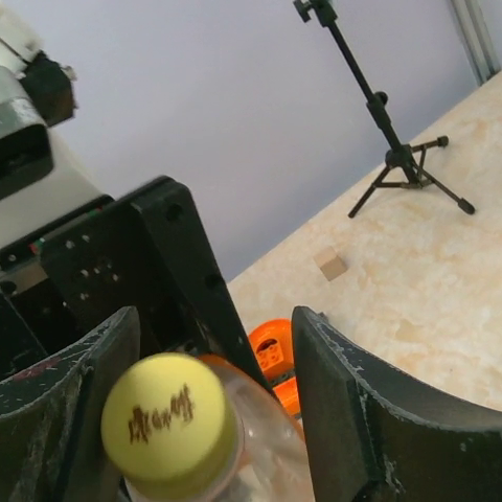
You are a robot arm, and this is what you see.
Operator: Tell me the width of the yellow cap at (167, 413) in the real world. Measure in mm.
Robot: Around 27 millimeters.
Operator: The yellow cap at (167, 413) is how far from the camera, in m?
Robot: Around 0.097 meters.
